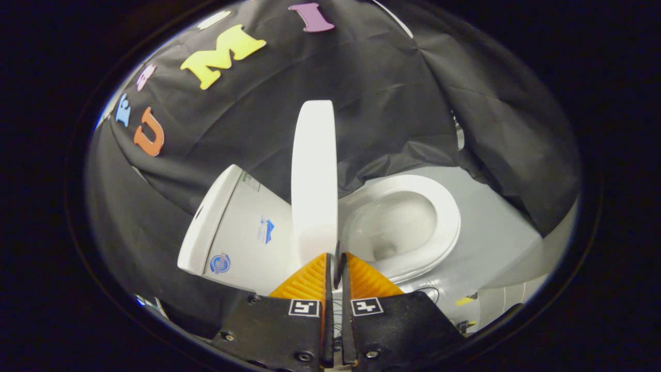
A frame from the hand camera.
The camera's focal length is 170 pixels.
Prompt: Which of these is closer to the viewer: the surface at (x=367, y=205) or the surface at (x=425, y=99)? Reply in plain English.
Response: The surface at (x=367, y=205) is closer.

Prompt: how far apart the surface at (x=249, y=244) and the surface at (x=372, y=300)
Reply in plain English.
Response: About 368 millimetres, straight-line.

Prompt: Give the depth of the surface at (x=342, y=105) relative to the camera. Reply in plain English.
Response: Maybe 782 millimetres.

Prompt: Out of the surface at (x=372, y=300) and the surface at (x=442, y=164), which is closer in? Reply in plain English.
Response: I'd say the surface at (x=372, y=300).

Prompt: Where along the depth axis is the surface at (x=249, y=244), counting from the camera? Reply in plain English.
Response: Somewhere near 341 millimetres.

